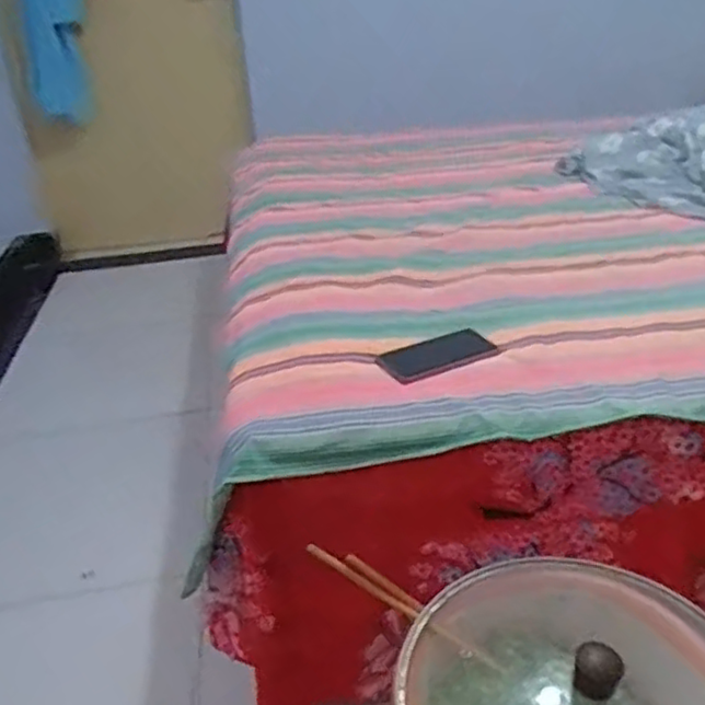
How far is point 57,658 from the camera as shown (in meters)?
1.204

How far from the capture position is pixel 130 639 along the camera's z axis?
46.13 inches

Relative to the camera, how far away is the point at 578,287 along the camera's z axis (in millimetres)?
1258

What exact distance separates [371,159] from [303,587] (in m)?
1.372

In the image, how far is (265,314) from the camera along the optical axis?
3.998ft

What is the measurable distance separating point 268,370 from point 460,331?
0.298 meters

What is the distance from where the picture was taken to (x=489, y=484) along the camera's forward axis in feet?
3.077

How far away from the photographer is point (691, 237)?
4.595ft

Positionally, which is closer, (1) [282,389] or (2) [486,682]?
(2) [486,682]

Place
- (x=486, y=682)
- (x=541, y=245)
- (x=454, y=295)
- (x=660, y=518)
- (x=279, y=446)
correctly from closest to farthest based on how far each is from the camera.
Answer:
(x=486, y=682) < (x=279, y=446) < (x=660, y=518) < (x=454, y=295) < (x=541, y=245)

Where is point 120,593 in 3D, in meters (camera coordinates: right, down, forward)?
(-0.404, 0.421, 1.280)

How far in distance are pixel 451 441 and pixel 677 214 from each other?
2.943ft

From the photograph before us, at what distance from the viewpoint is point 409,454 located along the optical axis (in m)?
0.900

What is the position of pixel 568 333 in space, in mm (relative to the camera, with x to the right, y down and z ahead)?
(325, -29, 1103)

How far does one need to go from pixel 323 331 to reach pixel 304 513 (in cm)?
28.9

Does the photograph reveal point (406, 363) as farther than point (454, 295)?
No

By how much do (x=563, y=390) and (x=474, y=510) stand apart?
194 mm

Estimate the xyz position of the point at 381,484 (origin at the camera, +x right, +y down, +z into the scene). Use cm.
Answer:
(3.6, 16.2, 90.1)

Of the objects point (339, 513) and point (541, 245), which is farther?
point (541, 245)

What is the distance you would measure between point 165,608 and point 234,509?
0.386 m

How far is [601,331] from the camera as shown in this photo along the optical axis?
3.631ft

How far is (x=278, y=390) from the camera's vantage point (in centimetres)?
95.9

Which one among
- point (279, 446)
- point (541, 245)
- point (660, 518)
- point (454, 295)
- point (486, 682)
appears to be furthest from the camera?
point (541, 245)
